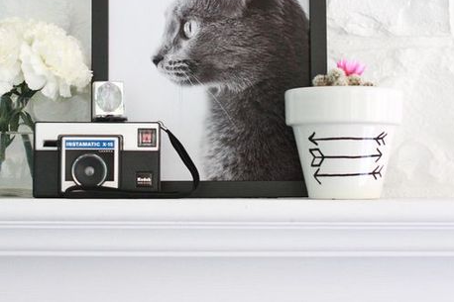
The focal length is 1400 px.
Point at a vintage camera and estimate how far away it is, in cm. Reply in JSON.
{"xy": [97, 151], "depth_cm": 124.5}
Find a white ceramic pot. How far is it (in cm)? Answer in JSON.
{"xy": [344, 138], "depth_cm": 124.0}
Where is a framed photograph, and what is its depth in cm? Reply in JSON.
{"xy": [212, 34], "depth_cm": 135.4}
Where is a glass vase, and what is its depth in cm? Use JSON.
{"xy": [1, 150], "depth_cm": 129.0}
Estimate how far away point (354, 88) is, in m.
1.233
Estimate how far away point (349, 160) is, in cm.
124.1
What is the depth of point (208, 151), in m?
1.333
